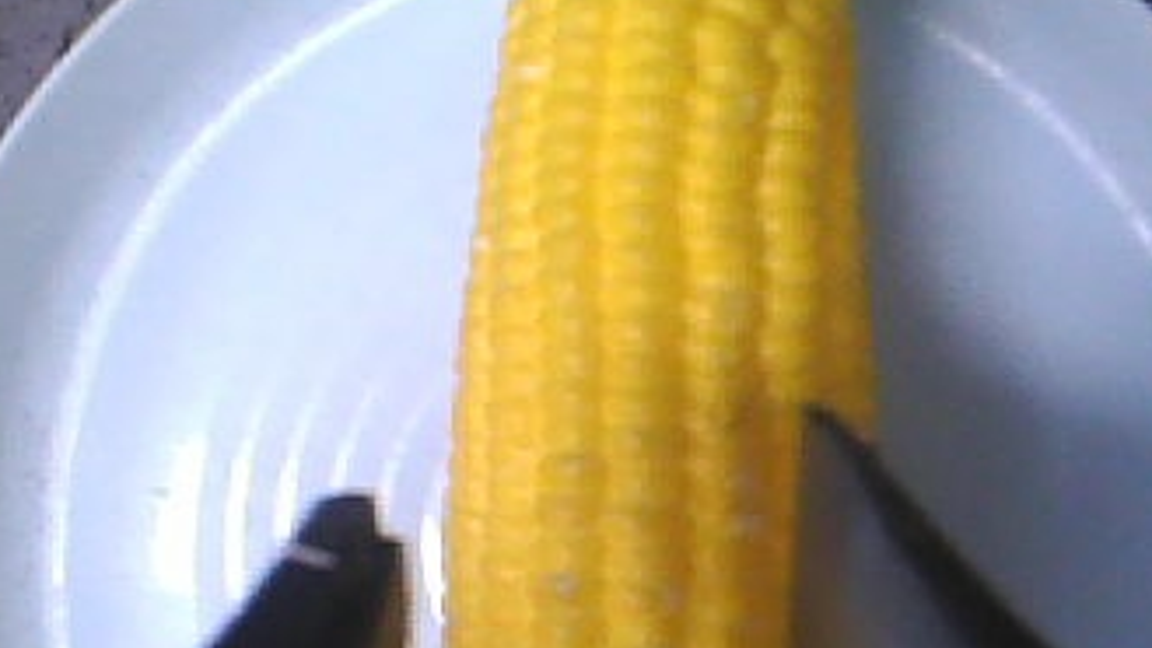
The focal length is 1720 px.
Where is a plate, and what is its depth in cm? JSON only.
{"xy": [190, 309], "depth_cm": 23.4}
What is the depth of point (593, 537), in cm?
17.2
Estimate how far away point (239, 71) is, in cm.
23.3
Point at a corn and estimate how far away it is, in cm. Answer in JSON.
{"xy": [667, 274], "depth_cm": 17.6}
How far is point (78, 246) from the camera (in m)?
0.232
